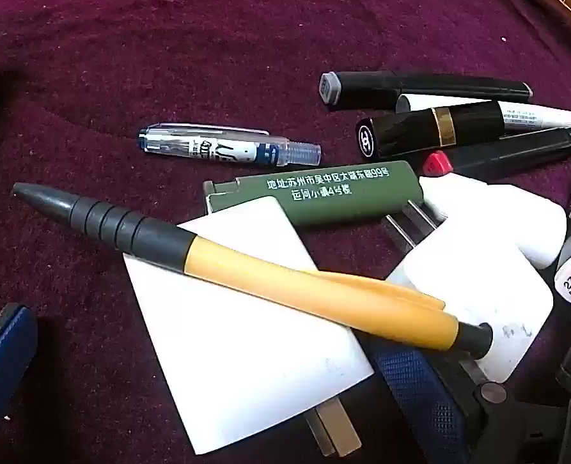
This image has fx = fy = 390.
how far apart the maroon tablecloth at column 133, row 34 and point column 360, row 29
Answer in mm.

135 millimeters

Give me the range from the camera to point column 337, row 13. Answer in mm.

222 millimeters

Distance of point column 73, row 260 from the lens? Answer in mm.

111 millimeters

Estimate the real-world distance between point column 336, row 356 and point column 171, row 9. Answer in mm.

210 millimeters

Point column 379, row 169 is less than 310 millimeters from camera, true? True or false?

True

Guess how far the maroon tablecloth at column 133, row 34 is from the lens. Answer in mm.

179 millimeters

